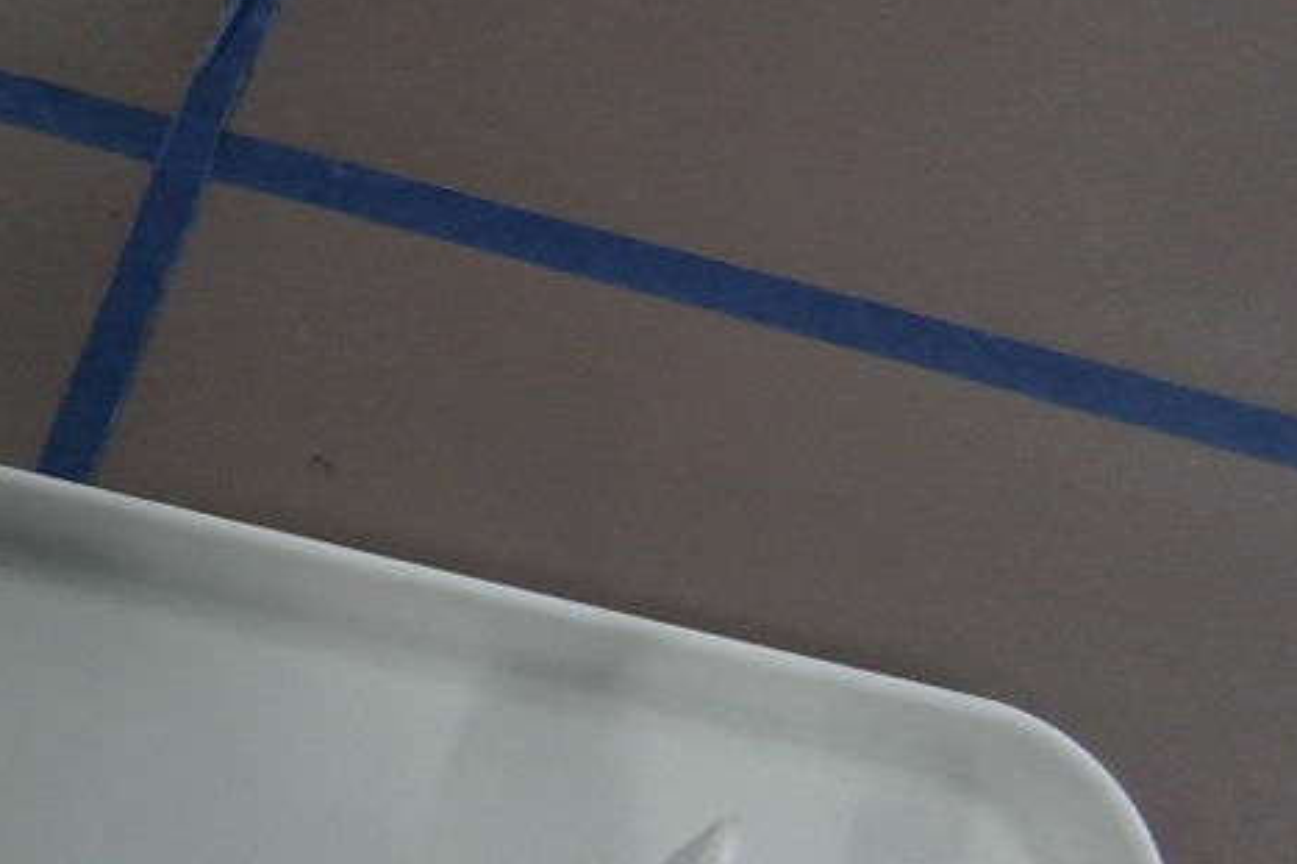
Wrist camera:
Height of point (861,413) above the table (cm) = 0.0
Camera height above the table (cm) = 20.9
